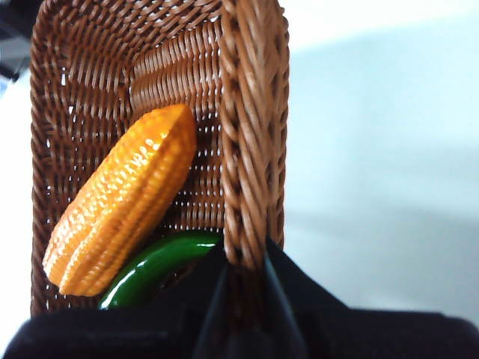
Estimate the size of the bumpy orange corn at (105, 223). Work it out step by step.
Physical size ≈ 12.5 cm
Edges: (56, 286), (191, 114)
Size in pixels = √((191 - 56)² + (286 - 114)²) = 219 px
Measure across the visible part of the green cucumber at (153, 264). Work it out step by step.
Physical size ≈ 1.9 cm
Edges: (143, 250), (164, 279)
Size in pixels = √((164 - 143)² + (279 - 250)²) = 36 px
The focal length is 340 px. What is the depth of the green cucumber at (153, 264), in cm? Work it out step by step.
Depth = focal length · physical size / size in pixels = 340 · 1.9 / 36 = 17.9 cm
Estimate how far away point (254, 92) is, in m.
0.106
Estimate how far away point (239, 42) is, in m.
0.108
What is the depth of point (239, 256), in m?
0.110
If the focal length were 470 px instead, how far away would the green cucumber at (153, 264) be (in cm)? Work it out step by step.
Depth = focal length · physical size / size in pixels = 470 · 1.9 / 36 = 24.8 cm
